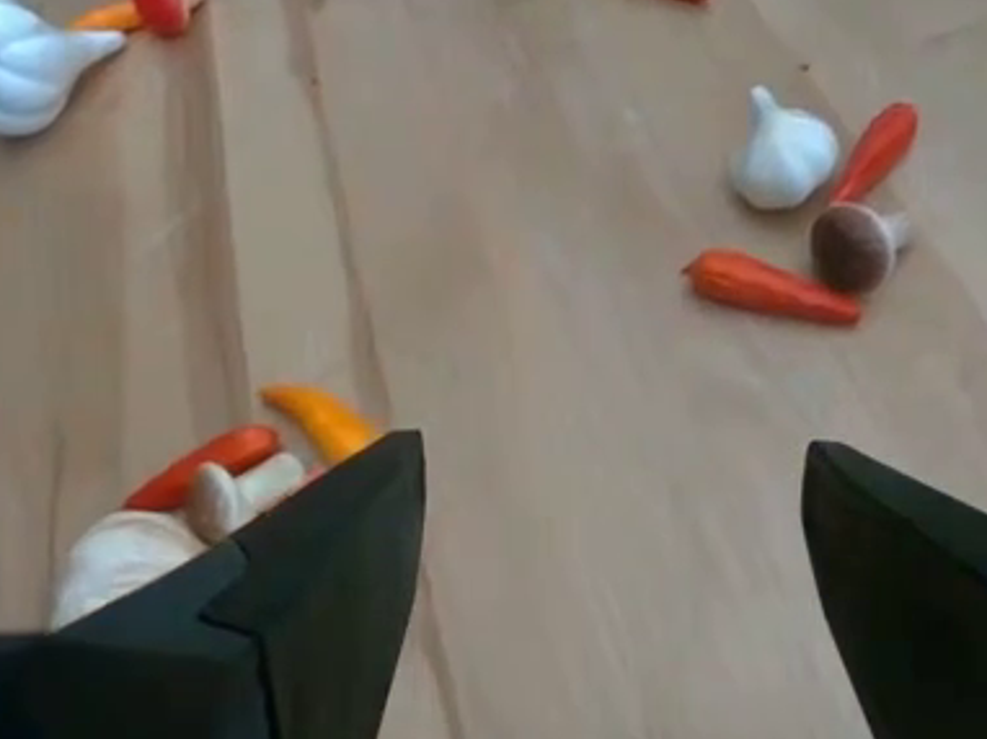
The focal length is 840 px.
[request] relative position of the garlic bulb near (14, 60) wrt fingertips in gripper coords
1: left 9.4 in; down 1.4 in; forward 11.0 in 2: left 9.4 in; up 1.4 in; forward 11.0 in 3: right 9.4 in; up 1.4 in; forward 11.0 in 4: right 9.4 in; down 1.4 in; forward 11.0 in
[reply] 2
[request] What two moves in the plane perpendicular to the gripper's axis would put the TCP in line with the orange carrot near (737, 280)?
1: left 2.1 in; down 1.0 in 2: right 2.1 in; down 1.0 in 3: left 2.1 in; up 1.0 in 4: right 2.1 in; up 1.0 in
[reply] 2
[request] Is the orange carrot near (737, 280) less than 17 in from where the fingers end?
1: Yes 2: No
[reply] 1
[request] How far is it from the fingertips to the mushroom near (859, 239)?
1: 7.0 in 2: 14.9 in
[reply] 1
